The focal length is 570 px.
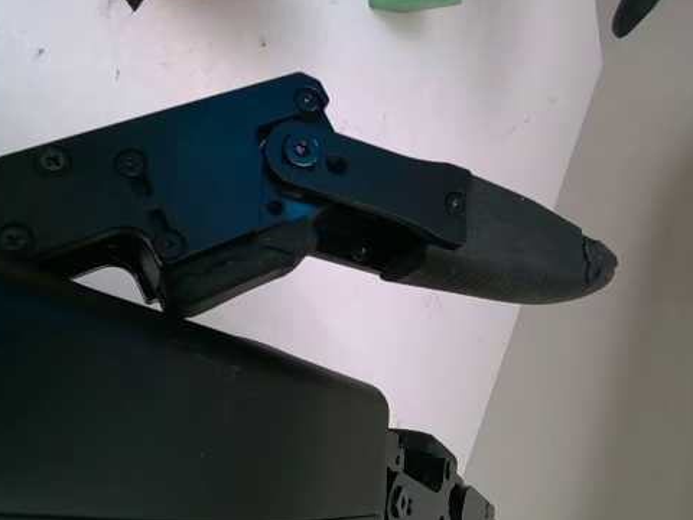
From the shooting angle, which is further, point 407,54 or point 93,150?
point 407,54

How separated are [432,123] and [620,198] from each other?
73.0cm

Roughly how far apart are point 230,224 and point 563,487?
92.3 cm

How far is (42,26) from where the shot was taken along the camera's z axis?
20.7cm

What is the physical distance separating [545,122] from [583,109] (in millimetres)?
210

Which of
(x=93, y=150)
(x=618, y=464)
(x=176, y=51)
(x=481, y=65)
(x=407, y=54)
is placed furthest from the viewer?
(x=618, y=464)

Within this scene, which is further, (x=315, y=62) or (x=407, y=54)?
(x=407, y=54)

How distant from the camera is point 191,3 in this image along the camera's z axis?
0.855ft

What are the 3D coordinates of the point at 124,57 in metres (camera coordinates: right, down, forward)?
(-0.094, -0.086, 0.237)

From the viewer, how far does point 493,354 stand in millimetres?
682

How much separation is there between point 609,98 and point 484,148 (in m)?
0.75

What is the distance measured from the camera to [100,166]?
0.08 m

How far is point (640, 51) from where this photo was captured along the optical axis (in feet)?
3.97

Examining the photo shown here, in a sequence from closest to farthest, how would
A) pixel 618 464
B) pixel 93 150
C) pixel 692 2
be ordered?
pixel 93 150
pixel 618 464
pixel 692 2

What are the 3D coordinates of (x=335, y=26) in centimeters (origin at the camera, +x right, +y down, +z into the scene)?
(-0.7, -14.6, 35.2)

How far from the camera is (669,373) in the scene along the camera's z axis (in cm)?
89.2

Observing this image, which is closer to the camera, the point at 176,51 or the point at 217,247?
the point at 217,247

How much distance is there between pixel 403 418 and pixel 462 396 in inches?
5.28

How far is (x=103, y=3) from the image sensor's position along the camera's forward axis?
0.23m

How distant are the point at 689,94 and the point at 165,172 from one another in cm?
128.3

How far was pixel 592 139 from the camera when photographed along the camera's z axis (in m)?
1.14

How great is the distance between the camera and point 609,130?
1138 millimetres

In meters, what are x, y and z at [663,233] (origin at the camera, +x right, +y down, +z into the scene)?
(0.559, -0.047, 1.001)
